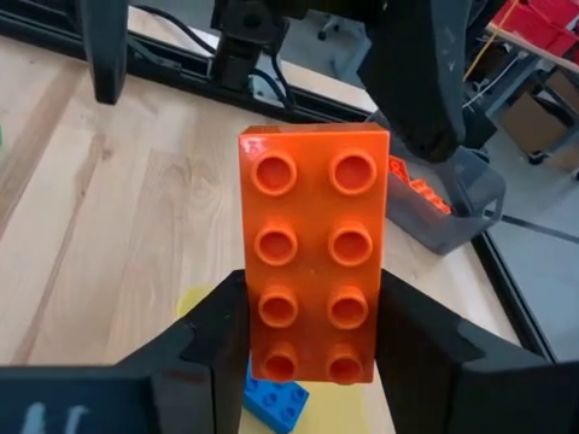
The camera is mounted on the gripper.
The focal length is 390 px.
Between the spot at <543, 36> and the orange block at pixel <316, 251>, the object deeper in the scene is the spot at <543, 36>.
